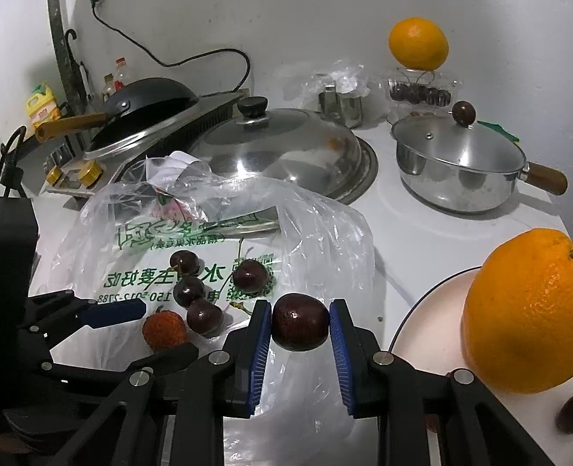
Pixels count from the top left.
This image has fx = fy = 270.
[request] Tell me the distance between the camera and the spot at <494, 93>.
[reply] 36.0 cm from the camera.
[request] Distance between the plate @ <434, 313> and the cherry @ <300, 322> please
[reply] Around 9.8 cm.
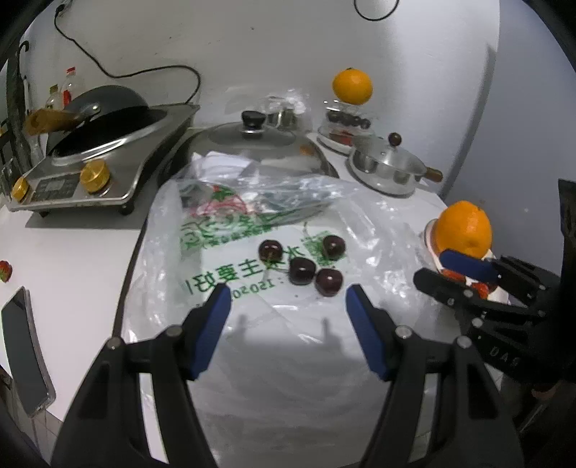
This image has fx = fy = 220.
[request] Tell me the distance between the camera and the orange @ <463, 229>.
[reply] 21.8 cm from the camera.
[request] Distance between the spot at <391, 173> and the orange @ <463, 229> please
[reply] Around 16.9 cm.
